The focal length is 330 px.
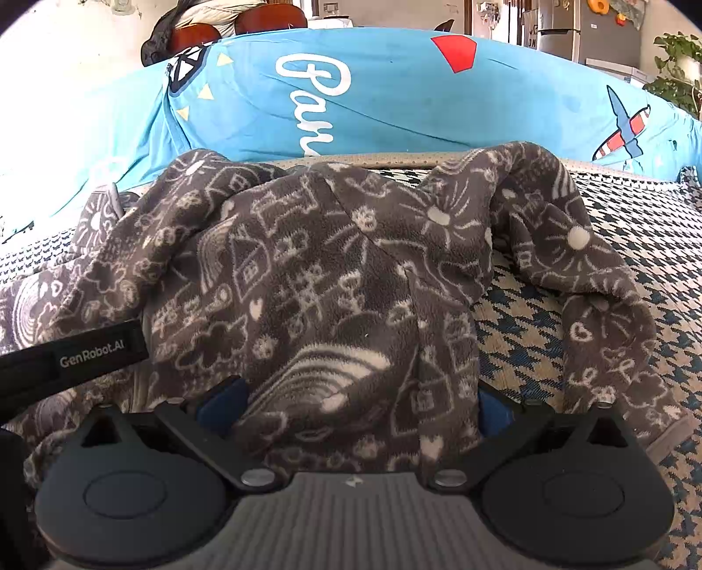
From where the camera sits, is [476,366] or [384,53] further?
[384,53]

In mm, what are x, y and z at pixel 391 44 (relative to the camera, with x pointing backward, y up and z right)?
(-290, 302, 43)

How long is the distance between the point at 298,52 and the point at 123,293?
31.3 centimetres

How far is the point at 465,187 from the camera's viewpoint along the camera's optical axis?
0.167 m

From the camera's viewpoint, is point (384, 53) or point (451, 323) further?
point (384, 53)

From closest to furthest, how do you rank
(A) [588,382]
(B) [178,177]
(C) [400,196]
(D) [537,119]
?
1. (A) [588,382]
2. (C) [400,196]
3. (B) [178,177]
4. (D) [537,119]

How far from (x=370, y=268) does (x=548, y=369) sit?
11.1 cm

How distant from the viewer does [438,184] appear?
0.621 feet

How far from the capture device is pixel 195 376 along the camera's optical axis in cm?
15.3

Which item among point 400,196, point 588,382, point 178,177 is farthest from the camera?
point 178,177

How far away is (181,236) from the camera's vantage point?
0.183 m

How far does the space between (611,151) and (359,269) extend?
48.4 cm

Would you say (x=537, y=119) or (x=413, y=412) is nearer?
(x=413, y=412)

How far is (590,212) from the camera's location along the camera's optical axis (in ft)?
0.853

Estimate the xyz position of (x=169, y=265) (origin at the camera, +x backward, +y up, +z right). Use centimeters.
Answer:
(-18.7, 2.6, -12.0)

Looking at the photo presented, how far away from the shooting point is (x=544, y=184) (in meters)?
0.200

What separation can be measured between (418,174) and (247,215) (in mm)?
201

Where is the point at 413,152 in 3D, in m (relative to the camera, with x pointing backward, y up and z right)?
(-0.337, 0.172, 0.066)

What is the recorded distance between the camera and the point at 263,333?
15.9cm

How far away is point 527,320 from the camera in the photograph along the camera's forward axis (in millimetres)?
177

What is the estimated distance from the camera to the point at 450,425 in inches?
4.95

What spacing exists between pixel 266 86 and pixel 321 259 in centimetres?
27.6

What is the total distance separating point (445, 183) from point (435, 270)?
6.2 centimetres
